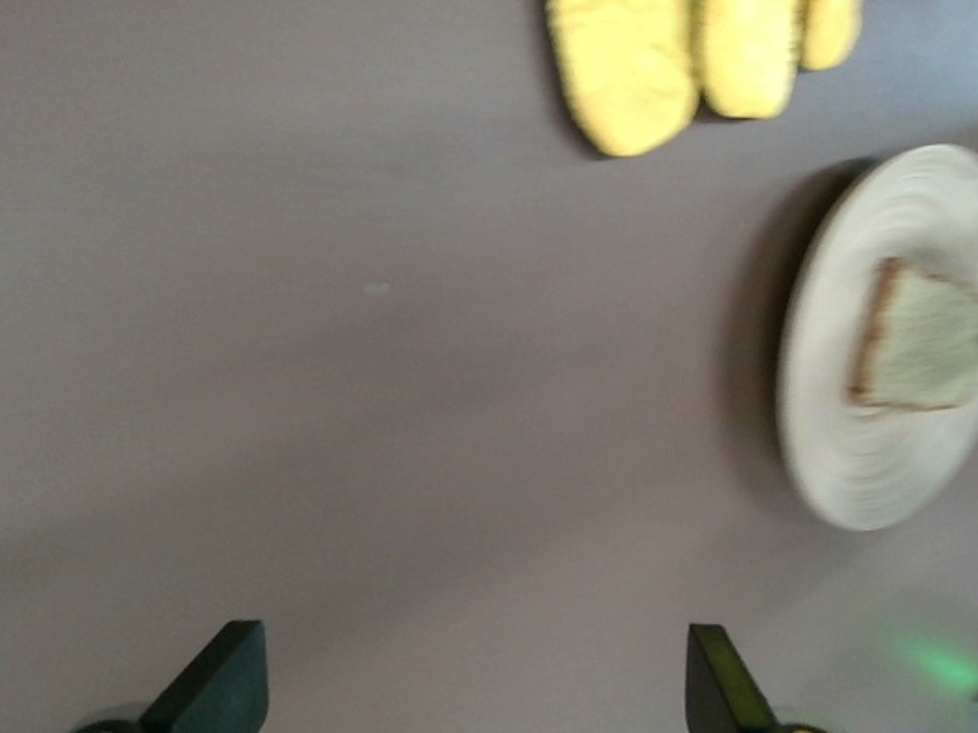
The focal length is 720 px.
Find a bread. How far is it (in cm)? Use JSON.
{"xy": [919, 334], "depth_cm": 61.2}
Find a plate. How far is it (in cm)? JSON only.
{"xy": [848, 442], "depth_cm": 59.3}
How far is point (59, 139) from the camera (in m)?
0.280
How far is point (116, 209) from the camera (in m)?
0.294
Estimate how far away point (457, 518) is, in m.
0.416
